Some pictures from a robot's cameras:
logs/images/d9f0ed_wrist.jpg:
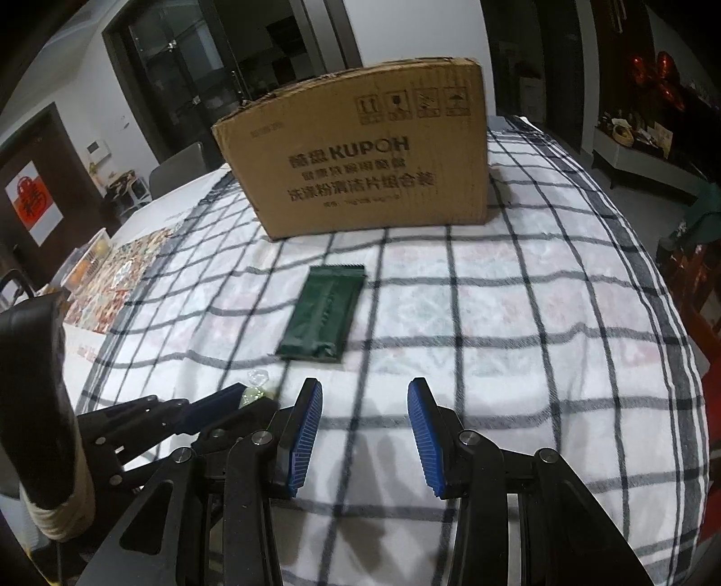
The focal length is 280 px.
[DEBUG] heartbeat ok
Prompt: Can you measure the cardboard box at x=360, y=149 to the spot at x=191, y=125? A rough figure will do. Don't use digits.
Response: One hundred ninety-four centimetres

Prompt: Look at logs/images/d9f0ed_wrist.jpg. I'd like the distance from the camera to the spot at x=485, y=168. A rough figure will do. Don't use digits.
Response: Nineteen centimetres

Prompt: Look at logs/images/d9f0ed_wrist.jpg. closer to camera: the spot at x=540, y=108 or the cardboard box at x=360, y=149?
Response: The cardboard box at x=360, y=149

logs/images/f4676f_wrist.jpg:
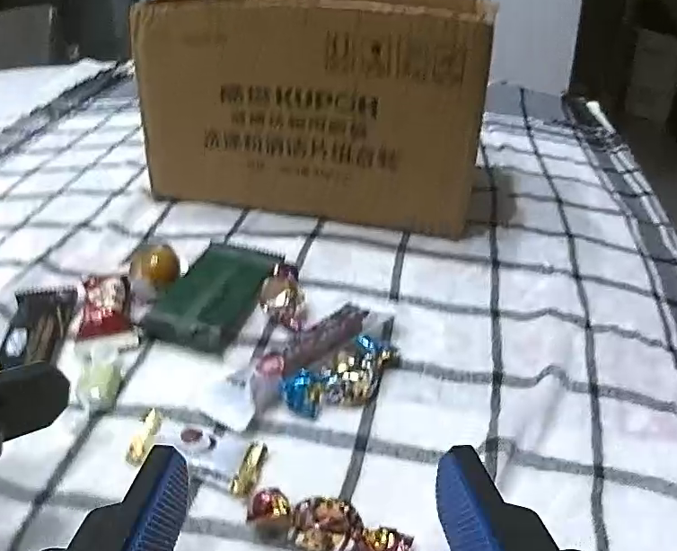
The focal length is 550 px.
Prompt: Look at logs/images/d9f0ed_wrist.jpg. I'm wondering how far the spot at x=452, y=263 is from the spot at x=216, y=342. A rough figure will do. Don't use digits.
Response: Twenty-two centimetres

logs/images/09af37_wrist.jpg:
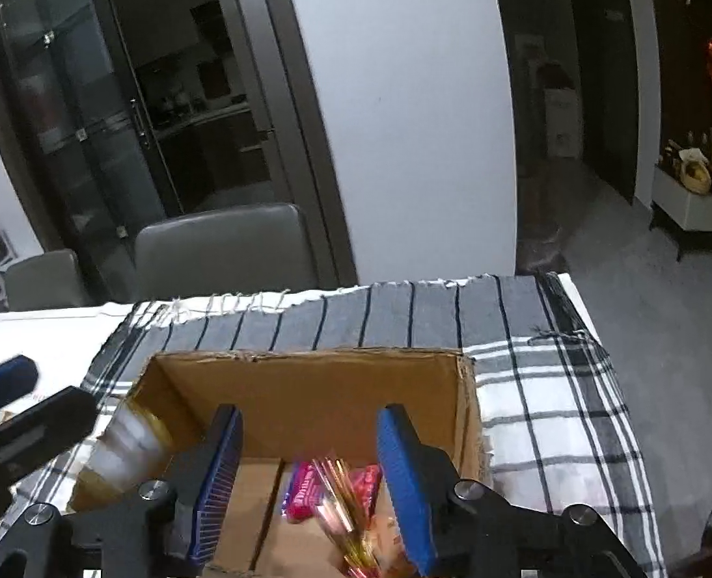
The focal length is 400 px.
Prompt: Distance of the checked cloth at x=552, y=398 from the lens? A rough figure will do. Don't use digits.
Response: Thirty-six centimetres

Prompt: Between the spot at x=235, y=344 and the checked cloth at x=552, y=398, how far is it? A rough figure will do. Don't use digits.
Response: Forty centimetres

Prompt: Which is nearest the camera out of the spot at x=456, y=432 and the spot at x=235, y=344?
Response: The spot at x=456, y=432

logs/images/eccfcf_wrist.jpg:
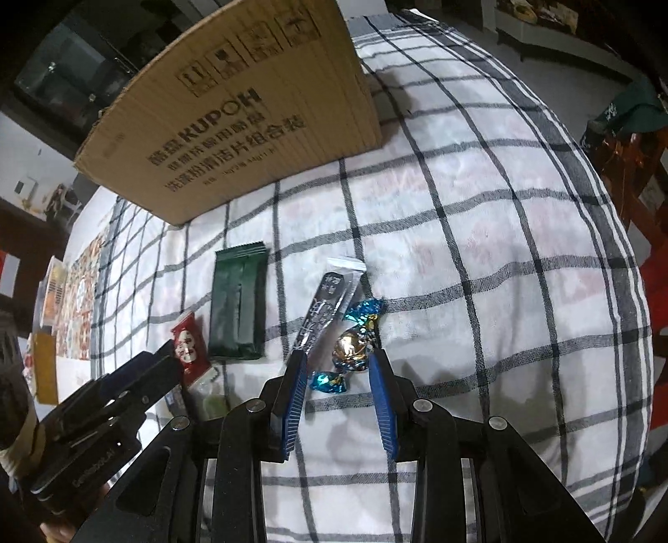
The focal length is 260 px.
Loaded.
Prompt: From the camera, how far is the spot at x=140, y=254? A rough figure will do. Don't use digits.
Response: Twenty-seven centimetres

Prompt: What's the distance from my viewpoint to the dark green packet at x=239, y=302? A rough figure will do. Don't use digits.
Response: Eighteen centimetres

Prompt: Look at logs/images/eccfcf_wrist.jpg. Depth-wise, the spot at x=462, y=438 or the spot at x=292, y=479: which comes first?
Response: The spot at x=462, y=438

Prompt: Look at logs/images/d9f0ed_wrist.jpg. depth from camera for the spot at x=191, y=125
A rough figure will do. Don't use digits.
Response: One hundred twenty-eight centimetres

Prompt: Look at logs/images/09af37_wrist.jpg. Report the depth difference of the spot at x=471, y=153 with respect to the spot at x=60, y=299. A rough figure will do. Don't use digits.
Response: Forty-five centimetres

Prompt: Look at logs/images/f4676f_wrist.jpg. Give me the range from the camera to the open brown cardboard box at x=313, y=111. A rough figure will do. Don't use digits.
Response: Thirty-four centimetres

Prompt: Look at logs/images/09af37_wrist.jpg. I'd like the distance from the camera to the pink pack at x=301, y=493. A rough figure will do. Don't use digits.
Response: Thirty centimetres

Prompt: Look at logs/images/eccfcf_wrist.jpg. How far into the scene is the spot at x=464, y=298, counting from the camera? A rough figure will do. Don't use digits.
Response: Fourteen centimetres

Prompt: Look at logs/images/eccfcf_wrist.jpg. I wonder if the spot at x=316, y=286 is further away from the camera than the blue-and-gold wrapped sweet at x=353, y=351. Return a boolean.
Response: True

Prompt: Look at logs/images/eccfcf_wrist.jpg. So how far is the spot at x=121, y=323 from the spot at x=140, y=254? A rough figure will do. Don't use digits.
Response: Ten centimetres

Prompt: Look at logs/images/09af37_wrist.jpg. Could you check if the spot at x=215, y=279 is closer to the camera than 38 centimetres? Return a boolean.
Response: False

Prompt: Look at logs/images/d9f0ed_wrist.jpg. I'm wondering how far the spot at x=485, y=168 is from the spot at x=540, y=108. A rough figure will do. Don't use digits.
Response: Three hundred forty-seven centimetres

